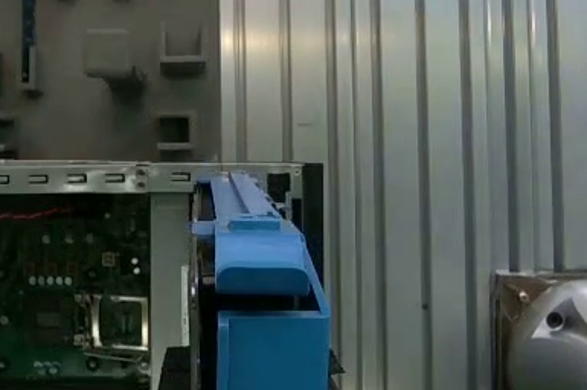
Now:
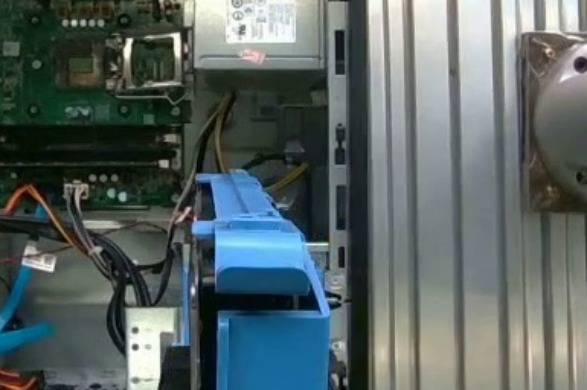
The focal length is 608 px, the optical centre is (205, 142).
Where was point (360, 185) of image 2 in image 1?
out of view
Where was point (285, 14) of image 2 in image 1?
hidden
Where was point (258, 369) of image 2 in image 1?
moved
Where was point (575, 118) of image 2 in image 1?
[546, 383]
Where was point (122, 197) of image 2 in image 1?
out of view
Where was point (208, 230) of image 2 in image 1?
on the gripper
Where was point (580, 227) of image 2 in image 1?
out of view
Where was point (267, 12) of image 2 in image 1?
hidden
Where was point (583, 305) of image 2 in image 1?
out of view
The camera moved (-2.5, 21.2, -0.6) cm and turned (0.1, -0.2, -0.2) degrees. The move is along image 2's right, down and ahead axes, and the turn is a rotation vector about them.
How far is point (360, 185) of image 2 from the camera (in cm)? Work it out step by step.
Match in image 1: out of view, so can't triangulate
Depth by eye ≈ 35.4 cm
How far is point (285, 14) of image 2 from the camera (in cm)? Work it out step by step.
Match in image 1: hidden, so can't triangulate
Depth by eye ≈ 36.8 cm
